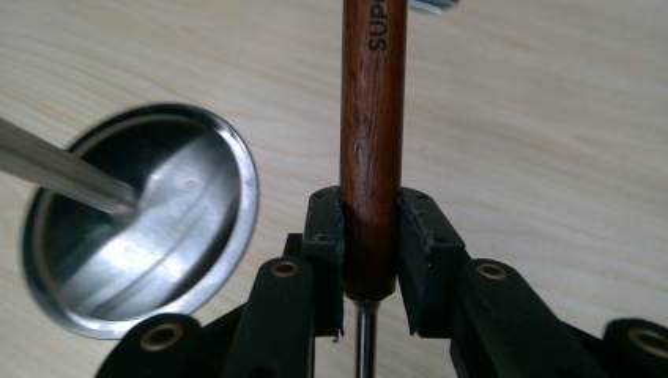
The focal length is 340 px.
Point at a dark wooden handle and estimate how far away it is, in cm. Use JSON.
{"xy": [374, 18], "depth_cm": 8.0}
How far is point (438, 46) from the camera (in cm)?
22.2
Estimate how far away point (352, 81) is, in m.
0.084
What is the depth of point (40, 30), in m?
0.271
